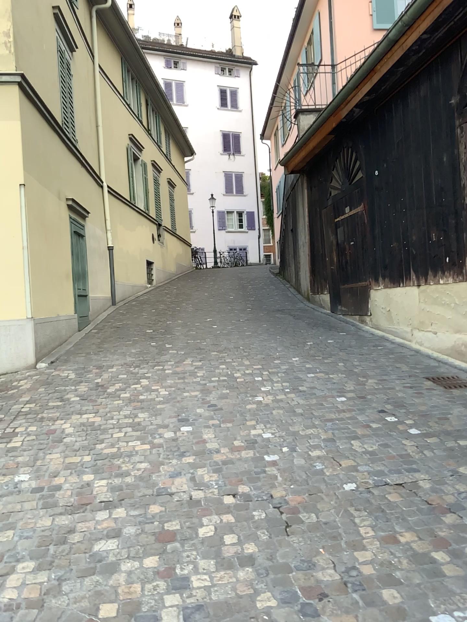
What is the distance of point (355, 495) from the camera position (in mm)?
3018

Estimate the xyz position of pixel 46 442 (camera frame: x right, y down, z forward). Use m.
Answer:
(-1.44, 1.02, 3.97)

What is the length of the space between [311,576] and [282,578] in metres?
0.13

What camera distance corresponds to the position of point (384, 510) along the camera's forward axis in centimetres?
284

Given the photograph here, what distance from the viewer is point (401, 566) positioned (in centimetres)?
235

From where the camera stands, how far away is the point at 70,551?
2.54 m

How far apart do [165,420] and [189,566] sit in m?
2.09

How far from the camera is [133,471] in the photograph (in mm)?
3428

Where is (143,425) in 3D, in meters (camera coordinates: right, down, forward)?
(-0.76, 0.97, 4.32)

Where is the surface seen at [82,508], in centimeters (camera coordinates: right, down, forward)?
(-87, 114, 297)

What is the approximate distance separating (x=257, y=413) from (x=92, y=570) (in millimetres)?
2365

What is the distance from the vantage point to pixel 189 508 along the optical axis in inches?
115

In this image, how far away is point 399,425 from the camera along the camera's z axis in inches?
162

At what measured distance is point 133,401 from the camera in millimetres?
4977

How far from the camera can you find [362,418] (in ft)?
14.2
